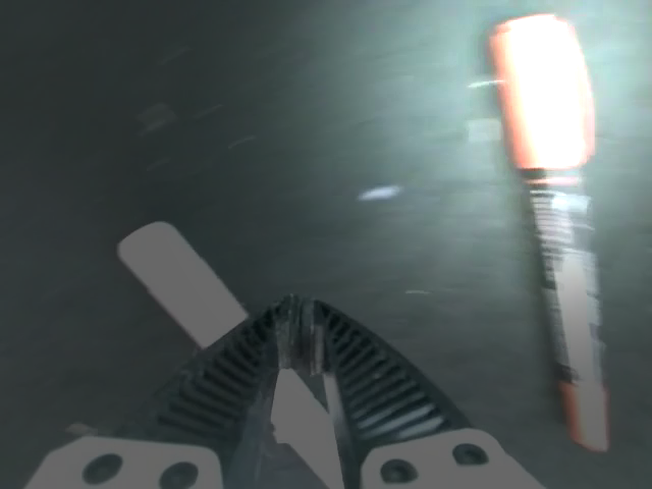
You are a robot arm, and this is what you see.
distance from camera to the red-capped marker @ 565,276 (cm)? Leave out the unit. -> 15.9
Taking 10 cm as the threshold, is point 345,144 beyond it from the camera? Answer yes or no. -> Yes
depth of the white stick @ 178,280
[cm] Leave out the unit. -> 14.4
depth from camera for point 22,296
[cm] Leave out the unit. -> 14.0
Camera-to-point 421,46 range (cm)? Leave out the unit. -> 13.3
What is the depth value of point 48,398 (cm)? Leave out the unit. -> 14.9
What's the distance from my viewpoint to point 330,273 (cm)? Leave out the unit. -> 15.0
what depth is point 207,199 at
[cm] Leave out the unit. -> 13.9
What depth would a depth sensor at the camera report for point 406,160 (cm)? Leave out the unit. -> 14.2
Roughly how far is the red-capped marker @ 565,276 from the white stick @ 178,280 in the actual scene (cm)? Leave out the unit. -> 12.9
